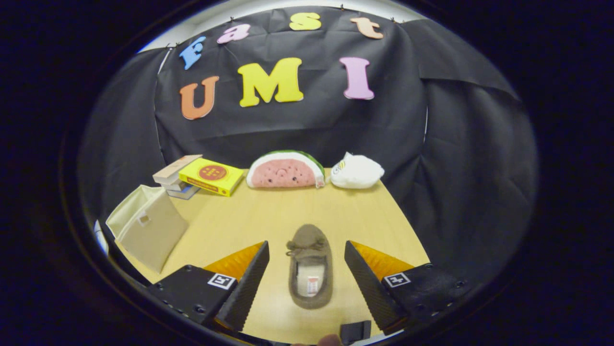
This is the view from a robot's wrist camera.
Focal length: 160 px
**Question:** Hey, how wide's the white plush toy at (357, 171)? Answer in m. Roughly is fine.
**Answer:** 0.19 meters wide.

